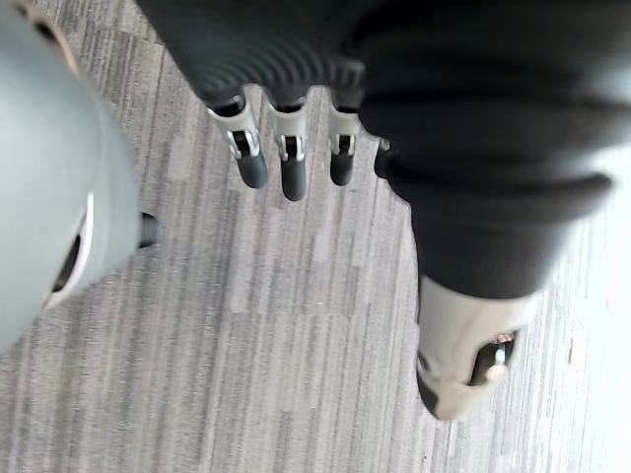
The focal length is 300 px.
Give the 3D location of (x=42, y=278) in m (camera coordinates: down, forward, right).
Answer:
(0.014, 0.128, -0.120)

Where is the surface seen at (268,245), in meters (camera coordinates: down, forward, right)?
(0.001, 0.604, -0.111)

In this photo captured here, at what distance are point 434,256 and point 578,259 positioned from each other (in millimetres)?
1563

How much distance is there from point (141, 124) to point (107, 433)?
503mm

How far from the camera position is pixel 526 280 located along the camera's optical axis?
6.2cm

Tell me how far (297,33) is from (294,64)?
0.033 feet

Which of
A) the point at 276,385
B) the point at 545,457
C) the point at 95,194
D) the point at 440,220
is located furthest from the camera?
the point at 545,457

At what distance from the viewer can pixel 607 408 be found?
4.595ft

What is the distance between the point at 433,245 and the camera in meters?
0.065

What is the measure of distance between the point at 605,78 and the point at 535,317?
128.5 cm

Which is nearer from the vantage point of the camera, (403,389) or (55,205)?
(55,205)

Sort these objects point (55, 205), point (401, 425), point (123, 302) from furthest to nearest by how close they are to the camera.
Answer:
point (401, 425), point (123, 302), point (55, 205)

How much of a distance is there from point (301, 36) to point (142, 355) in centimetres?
57.4

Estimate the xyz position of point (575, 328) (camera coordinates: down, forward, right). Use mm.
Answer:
(341, 1224, 1029)

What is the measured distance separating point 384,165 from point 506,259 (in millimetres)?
33

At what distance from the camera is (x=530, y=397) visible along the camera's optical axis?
41.72 inches

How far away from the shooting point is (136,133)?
1.625 ft

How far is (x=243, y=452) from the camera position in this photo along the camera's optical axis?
57.9 centimetres

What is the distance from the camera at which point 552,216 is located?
5.5 cm

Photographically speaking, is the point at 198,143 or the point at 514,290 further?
the point at 198,143

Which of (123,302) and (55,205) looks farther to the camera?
(123,302)

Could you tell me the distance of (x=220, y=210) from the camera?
0.560m

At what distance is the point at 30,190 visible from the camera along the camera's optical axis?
106 mm
